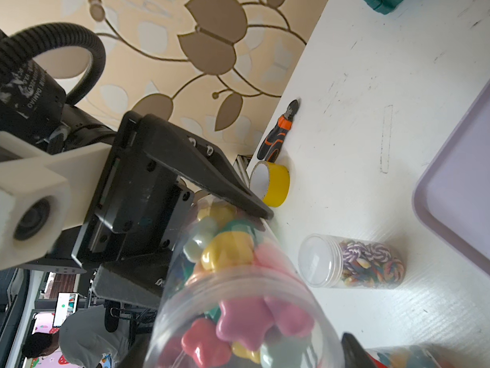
Question: Which way, left or right, should you tell someone standing in front of the camera and facing it to turn so the lid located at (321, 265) is straight ahead?
Answer: left

Question: To drag the lid away from the centre of the photo, which way should it be pulled, right or left?
Answer: right

